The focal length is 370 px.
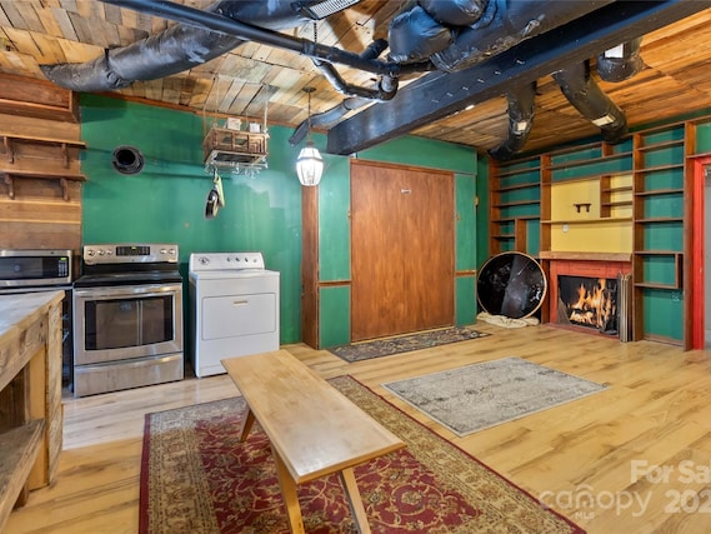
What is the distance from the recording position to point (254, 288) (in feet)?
11.5

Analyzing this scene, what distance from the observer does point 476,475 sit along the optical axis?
1889 millimetres

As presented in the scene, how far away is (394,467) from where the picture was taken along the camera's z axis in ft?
6.52

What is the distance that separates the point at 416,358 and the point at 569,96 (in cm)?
271

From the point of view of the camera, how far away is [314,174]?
3.30 metres

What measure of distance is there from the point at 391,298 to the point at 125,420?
9.89ft

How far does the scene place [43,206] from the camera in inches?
129

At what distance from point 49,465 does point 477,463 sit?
7.17ft

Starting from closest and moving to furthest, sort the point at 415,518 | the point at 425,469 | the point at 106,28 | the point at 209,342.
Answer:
the point at 415,518 → the point at 425,469 → the point at 106,28 → the point at 209,342

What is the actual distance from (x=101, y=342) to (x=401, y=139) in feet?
12.5

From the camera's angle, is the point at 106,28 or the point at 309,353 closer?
the point at 106,28

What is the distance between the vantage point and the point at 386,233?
183 inches

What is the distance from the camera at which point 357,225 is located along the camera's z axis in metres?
4.43

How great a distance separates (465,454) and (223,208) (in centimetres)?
320

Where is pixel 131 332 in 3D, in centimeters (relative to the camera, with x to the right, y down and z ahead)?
(-184, 54, 309)

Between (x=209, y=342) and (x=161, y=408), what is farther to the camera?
(x=209, y=342)

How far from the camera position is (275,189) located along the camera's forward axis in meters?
4.19

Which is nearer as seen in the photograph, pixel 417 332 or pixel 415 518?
pixel 415 518

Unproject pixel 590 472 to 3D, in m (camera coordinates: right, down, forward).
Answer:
(1.22, 1.06, 1.91)

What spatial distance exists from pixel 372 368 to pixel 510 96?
107 inches

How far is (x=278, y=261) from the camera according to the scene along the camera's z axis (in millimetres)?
4273

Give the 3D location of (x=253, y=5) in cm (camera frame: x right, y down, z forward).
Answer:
(-48, -123, 175)

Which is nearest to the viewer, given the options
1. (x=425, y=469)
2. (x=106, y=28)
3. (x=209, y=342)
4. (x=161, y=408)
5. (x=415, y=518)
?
(x=415, y=518)
